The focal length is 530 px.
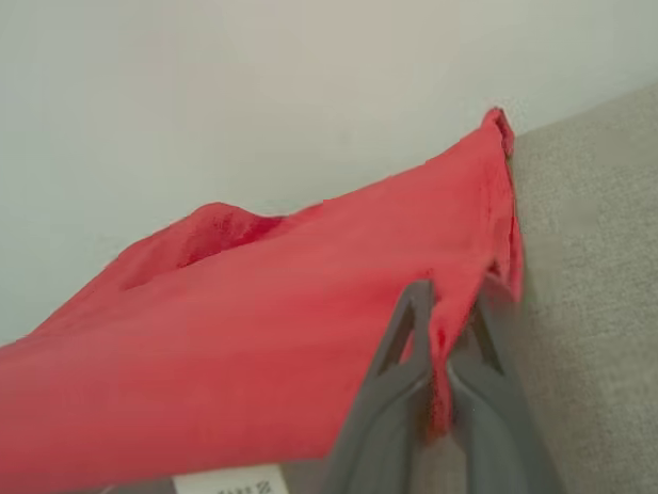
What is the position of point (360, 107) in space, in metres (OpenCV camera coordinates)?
(0.032, -0.131, 0.506)

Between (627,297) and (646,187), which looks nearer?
(627,297)

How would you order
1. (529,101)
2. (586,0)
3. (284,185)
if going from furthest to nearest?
(284,185), (529,101), (586,0)

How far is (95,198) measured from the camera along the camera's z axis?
2.113ft

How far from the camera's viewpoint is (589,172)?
24.4cm

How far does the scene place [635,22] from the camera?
39.8 cm

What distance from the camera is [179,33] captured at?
51.0 centimetres

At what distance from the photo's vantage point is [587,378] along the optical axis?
15.5 cm

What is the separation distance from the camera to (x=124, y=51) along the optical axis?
20.99 inches

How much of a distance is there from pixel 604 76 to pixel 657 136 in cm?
22.5

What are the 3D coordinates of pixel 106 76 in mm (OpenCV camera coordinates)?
(-199, -156, 552)

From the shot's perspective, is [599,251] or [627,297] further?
[599,251]

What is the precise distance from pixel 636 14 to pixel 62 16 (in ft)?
1.617

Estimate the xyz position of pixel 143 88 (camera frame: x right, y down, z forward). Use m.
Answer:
(-0.166, -0.147, 0.550)

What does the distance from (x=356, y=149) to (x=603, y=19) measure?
25.3 centimetres

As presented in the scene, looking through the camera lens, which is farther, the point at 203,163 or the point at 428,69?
the point at 203,163

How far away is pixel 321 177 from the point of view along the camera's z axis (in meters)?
0.560

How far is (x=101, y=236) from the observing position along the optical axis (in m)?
0.674

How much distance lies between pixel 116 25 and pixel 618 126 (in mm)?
439

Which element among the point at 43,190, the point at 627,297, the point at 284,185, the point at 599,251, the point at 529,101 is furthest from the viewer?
the point at 43,190

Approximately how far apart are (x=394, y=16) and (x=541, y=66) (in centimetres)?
13.3

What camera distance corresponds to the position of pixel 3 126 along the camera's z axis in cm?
61.3

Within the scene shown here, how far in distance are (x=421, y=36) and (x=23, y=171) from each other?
17.68 inches
